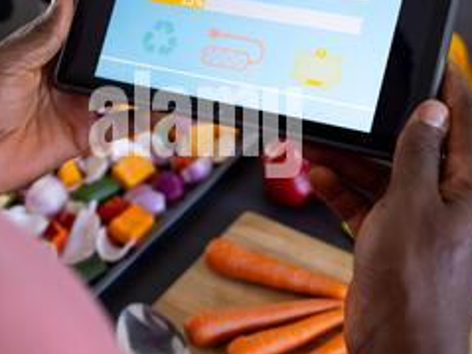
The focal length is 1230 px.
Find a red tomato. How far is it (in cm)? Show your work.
Position in the image: (289, 177)
Endpoints: (277, 141), (295, 204)
Size in the image = √((295 − 277)² + (204 − 141)²) = 66 px
Real size ≈ 4.9 cm
Distance = focal length × real size ÷ size in the image = 1230 × 4.9 ÷ 66 = 91.3 cm
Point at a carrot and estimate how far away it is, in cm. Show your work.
Position in the image: (249, 319)
Endpoints: (186, 331), (340, 301)
Size in the image = √((340 − 186)² + (331 − 301)²) = 157 px
Real size ≈ 10.5 cm
Distance = focal length × real size ÷ size in the image = 1230 × 10.5 ÷ 157 = 82.3 cm
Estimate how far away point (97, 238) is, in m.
0.915
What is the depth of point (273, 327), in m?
0.831
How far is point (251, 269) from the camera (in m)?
0.863
